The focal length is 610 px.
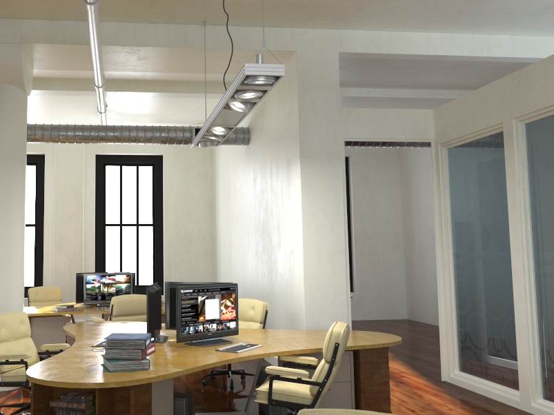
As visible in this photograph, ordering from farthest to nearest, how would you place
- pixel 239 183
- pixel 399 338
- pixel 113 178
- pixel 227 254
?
pixel 113 178 → pixel 227 254 → pixel 239 183 → pixel 399 338

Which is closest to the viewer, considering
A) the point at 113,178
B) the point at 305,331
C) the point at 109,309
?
the point at 305,331

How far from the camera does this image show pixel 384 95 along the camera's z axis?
1104 cm

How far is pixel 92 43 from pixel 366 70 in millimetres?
4688

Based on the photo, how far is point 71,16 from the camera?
699cm

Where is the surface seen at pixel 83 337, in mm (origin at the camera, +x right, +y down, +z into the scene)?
(-1984, 1346, 6121)

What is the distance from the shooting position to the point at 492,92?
7.02 metres

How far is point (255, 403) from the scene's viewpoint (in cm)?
658

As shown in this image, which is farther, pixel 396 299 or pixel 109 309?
pixel 396 299

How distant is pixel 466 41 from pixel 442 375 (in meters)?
4.29

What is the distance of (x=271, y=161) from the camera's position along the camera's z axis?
9.08m

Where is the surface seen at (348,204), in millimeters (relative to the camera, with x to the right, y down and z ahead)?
(1701, -81, 15445)

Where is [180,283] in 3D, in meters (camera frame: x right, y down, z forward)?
(-1.03, 0.81, 6.46)

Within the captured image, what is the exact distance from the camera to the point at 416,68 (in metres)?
9.92

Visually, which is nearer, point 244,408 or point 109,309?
point 244,408

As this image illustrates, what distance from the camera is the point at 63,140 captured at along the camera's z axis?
31.9 ft

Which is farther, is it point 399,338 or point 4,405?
point 399,338

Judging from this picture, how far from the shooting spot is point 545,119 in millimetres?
6369

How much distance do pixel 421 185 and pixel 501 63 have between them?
5086 millimetres

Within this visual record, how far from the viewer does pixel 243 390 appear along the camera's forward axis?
720cm

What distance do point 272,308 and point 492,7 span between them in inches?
190

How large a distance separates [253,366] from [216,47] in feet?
14.6

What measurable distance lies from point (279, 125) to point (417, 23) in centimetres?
219
